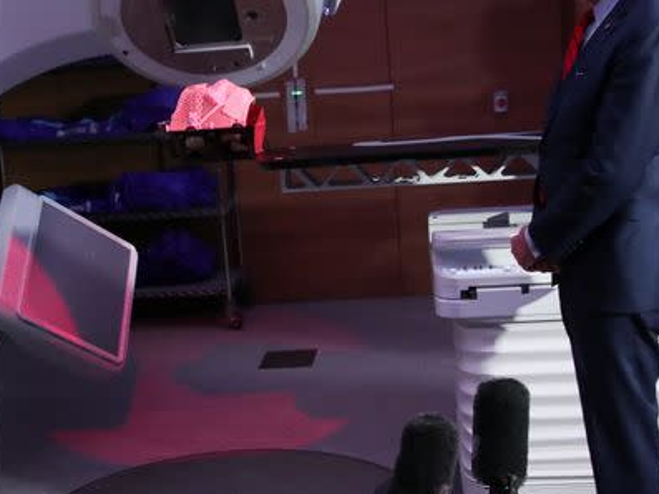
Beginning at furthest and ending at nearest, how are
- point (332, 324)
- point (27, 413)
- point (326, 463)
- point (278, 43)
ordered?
point (332, 324) > point (27, 413) > point (326, 463) > point (278, 43)

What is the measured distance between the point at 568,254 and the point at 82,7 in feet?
3.47

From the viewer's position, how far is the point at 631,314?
7.29ft

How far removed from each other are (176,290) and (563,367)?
301 cm

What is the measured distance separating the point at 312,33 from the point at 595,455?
1.12 m

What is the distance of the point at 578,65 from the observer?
225 cm

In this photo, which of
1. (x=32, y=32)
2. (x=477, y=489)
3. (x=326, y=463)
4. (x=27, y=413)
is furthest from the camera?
(x=27, y=413)

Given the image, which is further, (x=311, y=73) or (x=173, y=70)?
(x=311, y=73)

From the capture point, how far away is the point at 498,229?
2.69 m

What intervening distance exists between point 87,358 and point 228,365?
231cm

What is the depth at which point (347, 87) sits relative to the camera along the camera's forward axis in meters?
5.74

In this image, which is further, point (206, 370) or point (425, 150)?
point (206, 370)

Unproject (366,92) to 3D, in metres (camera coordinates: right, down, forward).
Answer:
(0.18, -0.79, 5.73)

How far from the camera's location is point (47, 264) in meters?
2.47

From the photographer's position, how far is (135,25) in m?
1.69

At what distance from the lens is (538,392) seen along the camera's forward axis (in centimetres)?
273

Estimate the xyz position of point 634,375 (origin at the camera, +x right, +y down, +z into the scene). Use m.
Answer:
(0.60, 0.25, 2.27)

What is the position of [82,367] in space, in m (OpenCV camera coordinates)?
(-0.56, 0.27, 2.51)

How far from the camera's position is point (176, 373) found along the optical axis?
4.71 metres

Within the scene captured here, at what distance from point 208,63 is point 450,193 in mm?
4130

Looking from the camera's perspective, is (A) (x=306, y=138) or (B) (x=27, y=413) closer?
(B) (x=27, y=413)

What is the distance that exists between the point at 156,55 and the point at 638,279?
1.05m

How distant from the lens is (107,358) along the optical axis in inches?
99.0
